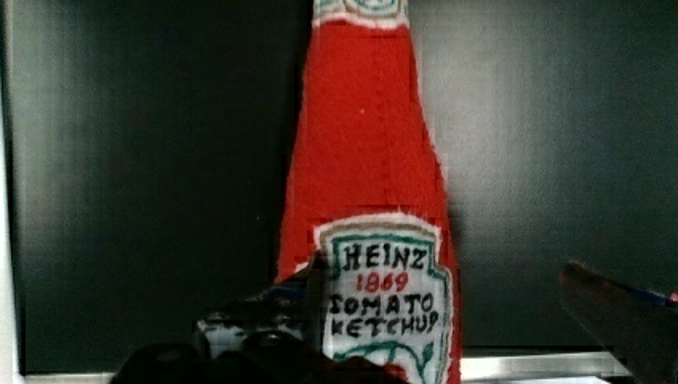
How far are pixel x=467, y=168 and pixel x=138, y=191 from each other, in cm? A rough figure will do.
They're about 15 cm apart.
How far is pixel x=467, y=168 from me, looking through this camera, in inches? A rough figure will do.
Looks like 9 in.
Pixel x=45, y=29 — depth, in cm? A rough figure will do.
21 cm.
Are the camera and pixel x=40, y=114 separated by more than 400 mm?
No.
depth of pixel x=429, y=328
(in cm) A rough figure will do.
The camera is 19 cm from pixel x=429, y=328.
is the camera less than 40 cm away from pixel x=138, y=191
Yes.
